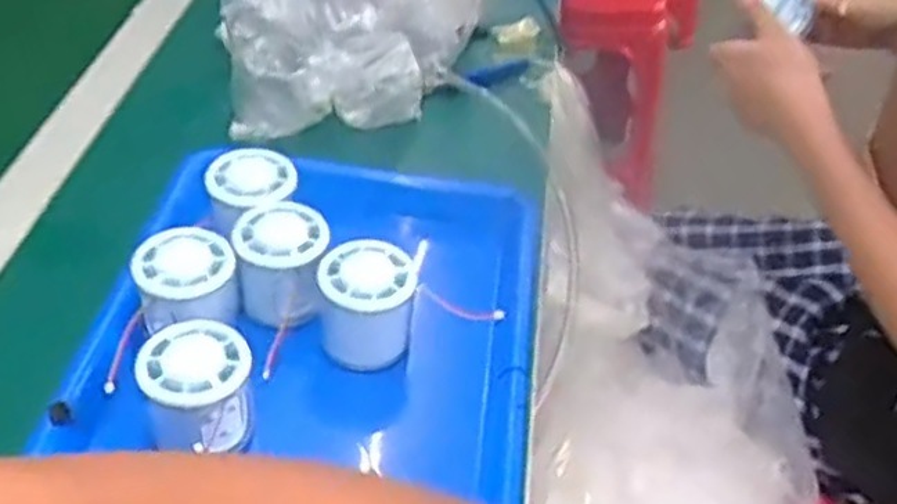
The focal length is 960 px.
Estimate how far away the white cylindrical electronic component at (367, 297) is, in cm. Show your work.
Edge pixels: (367, 239), (367, 372)
True size ~ 8.0 cm
Apparent size = 372 - 239 = 133 px
Depth = focal length * true size / apparent size = 960 * 8.0 / 133 = 57.7 cm
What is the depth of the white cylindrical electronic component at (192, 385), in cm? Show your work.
Edge pixels: (194, 319), (194, 452)
True size ~ 7.1 cm
Apparent size = 452 - 319 = 133 px
Depth = focal length * true size / apparent size = 960 * 7.1 / 133 = 51.2 cm
